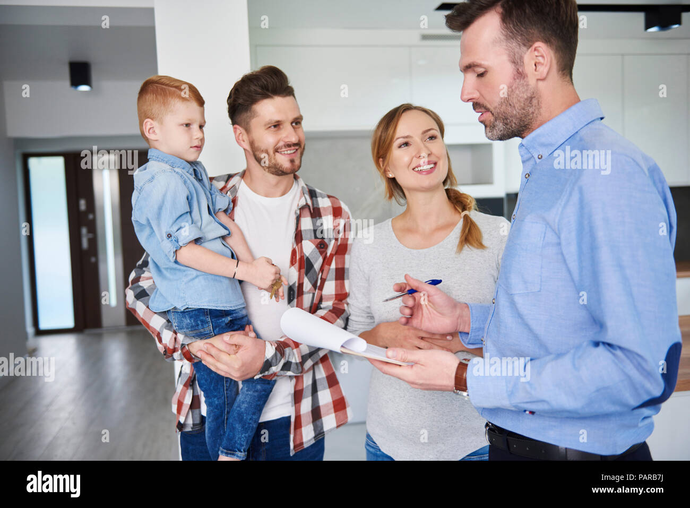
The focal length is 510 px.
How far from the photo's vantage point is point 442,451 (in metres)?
1.37

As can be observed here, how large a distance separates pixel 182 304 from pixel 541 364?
35.3 inches

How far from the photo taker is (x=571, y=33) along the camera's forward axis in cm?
100

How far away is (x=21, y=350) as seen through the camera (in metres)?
5.21

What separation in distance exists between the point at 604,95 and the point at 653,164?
10.7 feet

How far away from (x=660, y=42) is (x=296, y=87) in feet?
8.75

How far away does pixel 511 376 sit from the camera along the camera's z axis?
0.93 metres

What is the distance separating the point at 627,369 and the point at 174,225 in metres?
1.03

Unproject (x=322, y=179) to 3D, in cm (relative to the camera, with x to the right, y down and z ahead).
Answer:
(-15, -52, 352)

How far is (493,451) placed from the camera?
1118 millimetres

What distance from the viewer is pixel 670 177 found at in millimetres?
3820

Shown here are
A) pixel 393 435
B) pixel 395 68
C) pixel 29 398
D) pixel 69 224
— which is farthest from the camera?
pixel 69 224

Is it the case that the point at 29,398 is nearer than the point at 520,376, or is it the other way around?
the point at 520,376

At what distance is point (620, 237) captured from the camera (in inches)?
32.4

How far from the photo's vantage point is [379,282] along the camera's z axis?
152cm

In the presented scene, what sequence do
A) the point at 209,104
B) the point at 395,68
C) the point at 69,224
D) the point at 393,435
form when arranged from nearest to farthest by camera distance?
the point at 393,435, the point at 209,104, the point at 395,68, the point at 69,224

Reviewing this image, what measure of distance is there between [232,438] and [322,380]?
34 centimetres

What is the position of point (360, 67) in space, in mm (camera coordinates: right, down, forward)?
(102, -1219, 3346)

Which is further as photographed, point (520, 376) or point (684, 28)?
point (684, 28)

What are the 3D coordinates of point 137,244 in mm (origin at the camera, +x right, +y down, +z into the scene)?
(-2833, -123, 6973)

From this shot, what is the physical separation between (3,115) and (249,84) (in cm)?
500

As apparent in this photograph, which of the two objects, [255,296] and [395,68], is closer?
[255,296]

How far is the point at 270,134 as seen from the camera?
147 cm
